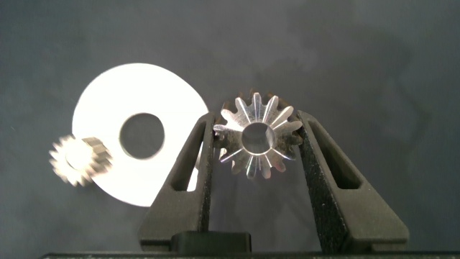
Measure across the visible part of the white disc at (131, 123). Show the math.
Actual span: about 13.4 cm
Edges: (96, 182), (165, 69)
Span in pixels = sqrt((165 - 96)^2 + (182 - 69)^2) = 132 px
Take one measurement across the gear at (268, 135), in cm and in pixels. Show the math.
Actual span: about 3.6 cm
Edges: (218, 135), (297, 135)
Span in pixels = 297 - 218 = 79 px
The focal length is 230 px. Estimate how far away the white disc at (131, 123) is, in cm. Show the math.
Depth = focal length * actual span / span in pixels = 230 * 13.4 / 132 = 23.3 cm
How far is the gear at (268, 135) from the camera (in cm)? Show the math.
Depth = focal length * actual span / span in pixels = 230 * 3.6 / 79 = 10.5 cm
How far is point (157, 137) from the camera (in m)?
0.237
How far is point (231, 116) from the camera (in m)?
0.104
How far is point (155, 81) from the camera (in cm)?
22.7
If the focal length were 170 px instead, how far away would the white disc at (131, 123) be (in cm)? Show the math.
Depth = focal length * actual span / span in pixels = 170 * 13.4 / 132 = 17.3 cm
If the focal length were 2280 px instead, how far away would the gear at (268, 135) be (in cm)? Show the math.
Depth = focal length * actual span / span in pixels = 2280 * 3.6 / 79 = 103.9 cm
